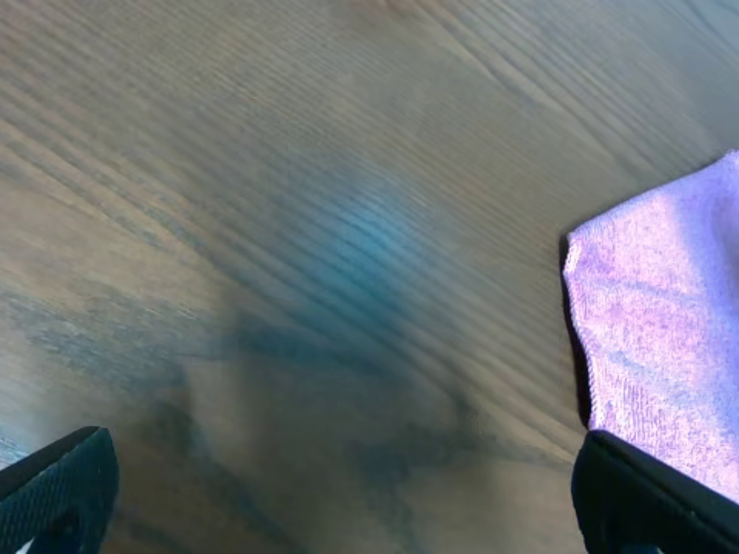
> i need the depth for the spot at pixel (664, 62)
37.0 centimetres.
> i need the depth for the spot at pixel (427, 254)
21.6 centimetres.
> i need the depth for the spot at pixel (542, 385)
21.9 centimetres.
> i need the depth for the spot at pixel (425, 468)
18.3 centimetres.
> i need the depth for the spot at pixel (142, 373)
15.2 centimetres.
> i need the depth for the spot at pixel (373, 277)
20.1 centimetres.
